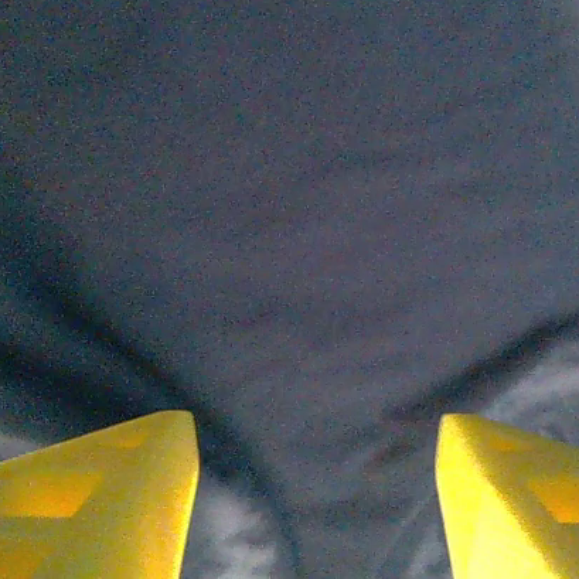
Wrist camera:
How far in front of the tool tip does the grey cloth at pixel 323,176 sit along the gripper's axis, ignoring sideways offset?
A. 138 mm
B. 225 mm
A

